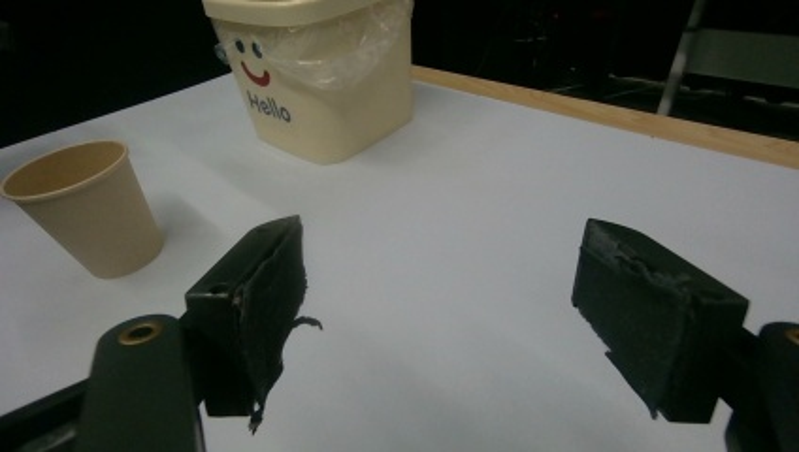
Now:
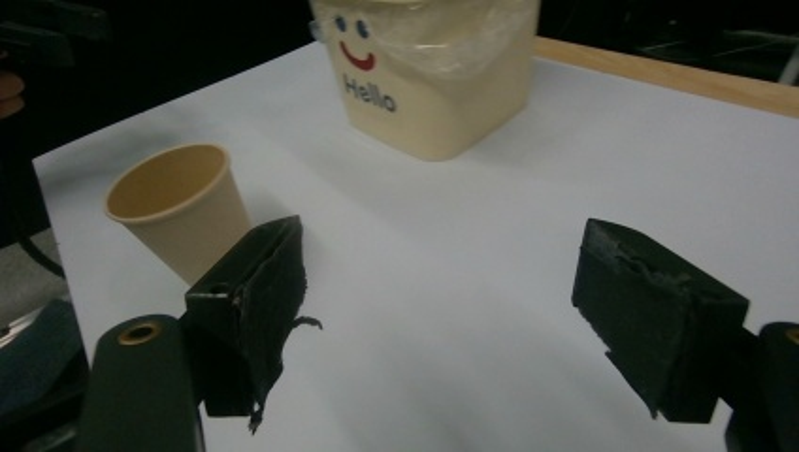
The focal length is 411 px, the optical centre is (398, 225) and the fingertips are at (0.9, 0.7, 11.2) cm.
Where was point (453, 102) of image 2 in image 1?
[337, 112]
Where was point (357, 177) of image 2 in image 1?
[259, 180]
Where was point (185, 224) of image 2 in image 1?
[81, 203]
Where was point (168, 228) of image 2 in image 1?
[63, 206]
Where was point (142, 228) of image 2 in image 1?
[35, 208]
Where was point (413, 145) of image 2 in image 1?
[309, 151]
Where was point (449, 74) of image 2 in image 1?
[327, 85]
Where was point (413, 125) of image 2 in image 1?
[306, 133]
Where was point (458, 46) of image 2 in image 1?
[333, 62]
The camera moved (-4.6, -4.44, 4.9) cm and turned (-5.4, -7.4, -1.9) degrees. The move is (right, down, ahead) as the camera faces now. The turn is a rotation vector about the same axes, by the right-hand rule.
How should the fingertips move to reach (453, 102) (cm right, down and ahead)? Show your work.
Same point in image 1: (337, 112)
Lens distortion: small
With the camera's turn undone = (337, 112) rotated by (5.4, 7.4, 1.9) degrees = (394, 69)
Shift in x = 394 − 453 = -59 px
Pixels from centre = 394 − 398 = -4 px
Depth = (focal length × move right − pixels from centre × move ahead) ÷ shift = (411 × (-4.6) − (-4) × 4.9) ÷ (-59) = (-1890.6 − (-19.6)) ÷ (-59) = -1871 ÷ (-59) = 31.7 cm
Right of the camera = (x − centre x) × depth ÷ focal length = (453 − 398) × 31.7 ÷ 411 = 4.2 cm
Down from the camera = (y − centre y) × depth ÷ focal length = (102 − 225) × 31.7 ÷ 411 = -9.5 cm
From the fingertips = (right, down, depth) − fingertips = (4.2, -9.5, 31.7) − (0.9, 0.7, 11.2) = (3.3, -10.2, 20.5) cm
Is that point where the fingertips would close? no
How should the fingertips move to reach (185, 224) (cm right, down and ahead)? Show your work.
Same point in image 1: (81, 203)
Lens distortion: small
With the camera's turn undone = (81, 203) rotated by (5.4, 7.4, 1.9) degrees = (157, 158)
Shift in y = 158 − 224 = -66 px
Pixels from centre = 158 − 225 = -67 px
Depth = (focal length × move down − pixels from centre × move ahead) ÷ shift = (411 × (-4.44) − (-67) × 4.9) ÷ (-66) = (-1824.84 − (-328.3)) ÷ (-66) = -1496.54 ÷ (-66) = 22.7 cm
Right of the camera = (x − centre x) × depth ÷ focal length = (185 − 398) × 22.7 ÷ 411 = -11.8 cm
Down from the camera = (y − centre y) × depth ÷ focal length = (224 − 225) × 22.7 ÷ 411 = -0.1 cm
From the fingertips = (right, down, depth) − fingertips = (-11.8, -0.1, 22.7) − (0.9, 0.7, 11.2) = (-12.7, -0.8, 11.5) cm
Is that point where the fingertips would close? no
